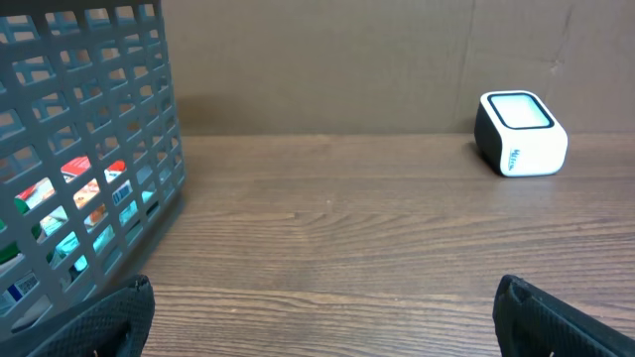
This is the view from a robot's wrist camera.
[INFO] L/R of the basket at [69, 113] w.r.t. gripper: left
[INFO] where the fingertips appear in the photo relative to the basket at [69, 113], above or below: below
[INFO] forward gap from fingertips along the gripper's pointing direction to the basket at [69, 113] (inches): 6
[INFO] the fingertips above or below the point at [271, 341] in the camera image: above
